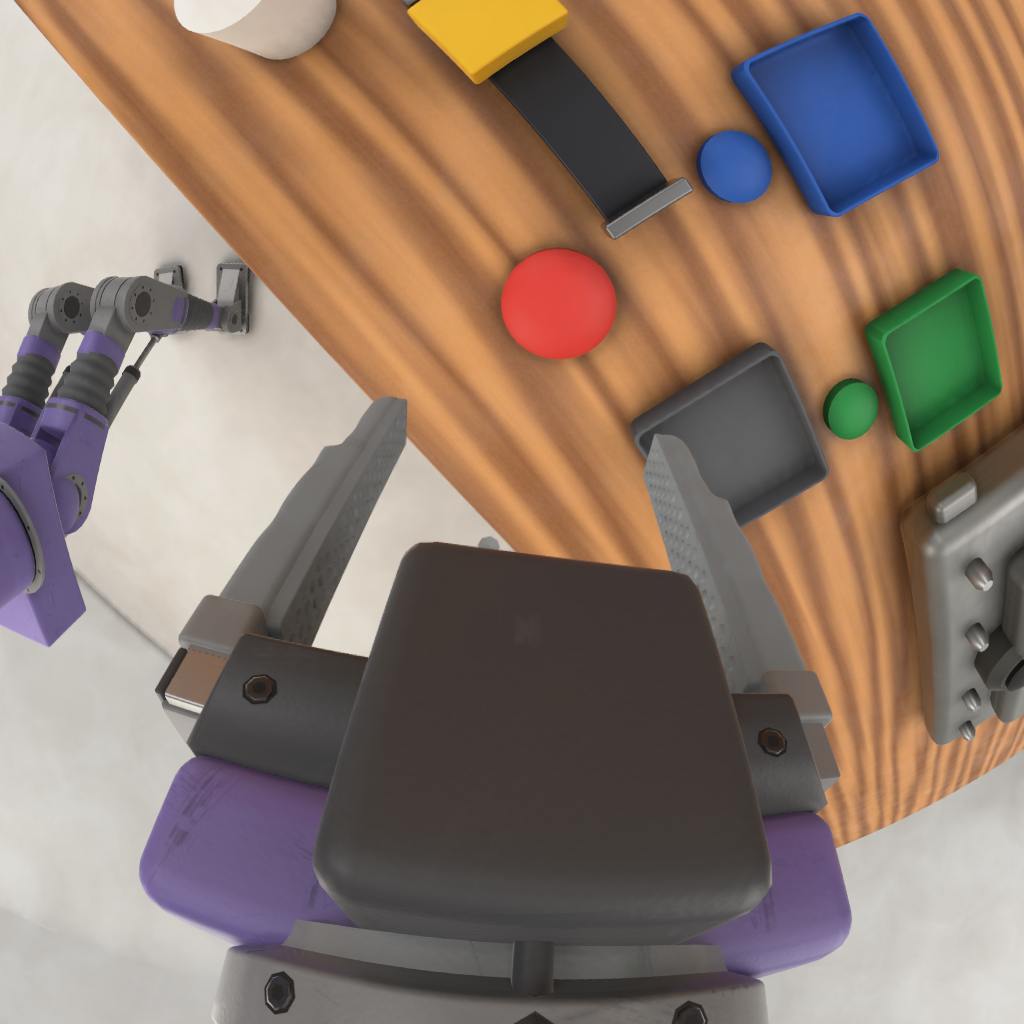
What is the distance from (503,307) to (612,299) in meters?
0.068

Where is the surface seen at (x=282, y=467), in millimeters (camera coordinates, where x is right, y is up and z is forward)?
(-620, 120, 1286)

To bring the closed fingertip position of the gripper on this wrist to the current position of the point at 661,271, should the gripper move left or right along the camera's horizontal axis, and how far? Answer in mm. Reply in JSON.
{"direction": "right", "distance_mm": 90}

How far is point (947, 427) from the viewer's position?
0.305m

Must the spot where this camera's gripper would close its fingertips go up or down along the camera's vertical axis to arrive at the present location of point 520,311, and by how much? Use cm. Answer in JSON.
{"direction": "up", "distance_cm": 9.8}

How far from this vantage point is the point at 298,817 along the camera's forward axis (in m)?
0.043

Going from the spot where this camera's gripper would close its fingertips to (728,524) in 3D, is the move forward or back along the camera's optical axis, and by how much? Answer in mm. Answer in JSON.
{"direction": "back", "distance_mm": 46}

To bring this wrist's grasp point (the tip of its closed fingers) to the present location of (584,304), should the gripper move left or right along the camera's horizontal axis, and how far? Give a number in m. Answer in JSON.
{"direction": "right", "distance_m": 0.038}

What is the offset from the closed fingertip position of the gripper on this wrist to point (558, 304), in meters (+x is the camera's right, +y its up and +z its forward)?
(0.023, 0.101, 0.125)

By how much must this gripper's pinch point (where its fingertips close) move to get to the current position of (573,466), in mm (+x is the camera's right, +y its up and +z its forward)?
(40, 9, 213)

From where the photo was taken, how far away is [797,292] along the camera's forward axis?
0.954 ft

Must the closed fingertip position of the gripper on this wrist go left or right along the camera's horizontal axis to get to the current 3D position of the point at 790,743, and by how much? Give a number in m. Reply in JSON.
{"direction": "right", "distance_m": 0.032}

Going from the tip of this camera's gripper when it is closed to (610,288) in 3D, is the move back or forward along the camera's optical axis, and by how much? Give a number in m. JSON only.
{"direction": "forward", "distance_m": 0.123}

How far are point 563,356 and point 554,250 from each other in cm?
6.9

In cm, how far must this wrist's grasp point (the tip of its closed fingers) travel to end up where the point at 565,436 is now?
20.4

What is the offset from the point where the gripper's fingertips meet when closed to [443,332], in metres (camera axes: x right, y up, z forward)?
(-0.051, 0.096, 0.160)

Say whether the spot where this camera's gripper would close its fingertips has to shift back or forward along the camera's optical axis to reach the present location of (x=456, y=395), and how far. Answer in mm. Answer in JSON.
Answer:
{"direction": "forward", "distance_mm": 186}

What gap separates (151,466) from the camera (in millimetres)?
1306

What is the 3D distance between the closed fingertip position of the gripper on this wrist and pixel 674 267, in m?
0.207

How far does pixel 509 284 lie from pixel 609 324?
0.067 meters
